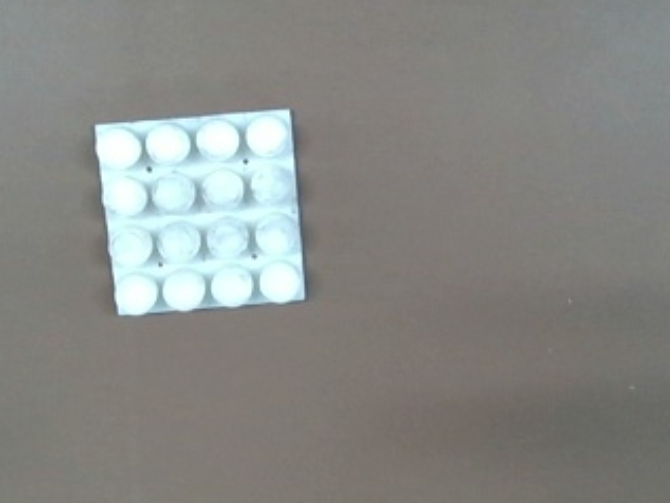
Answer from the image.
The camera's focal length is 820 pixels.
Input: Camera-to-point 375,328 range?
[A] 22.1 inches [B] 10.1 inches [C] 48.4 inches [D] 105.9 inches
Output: [A]
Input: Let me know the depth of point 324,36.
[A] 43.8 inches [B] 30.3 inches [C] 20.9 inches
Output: [C]
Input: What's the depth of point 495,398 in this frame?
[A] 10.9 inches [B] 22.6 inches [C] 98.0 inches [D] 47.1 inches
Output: [B]
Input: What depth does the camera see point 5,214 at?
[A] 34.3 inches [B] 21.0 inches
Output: [B]
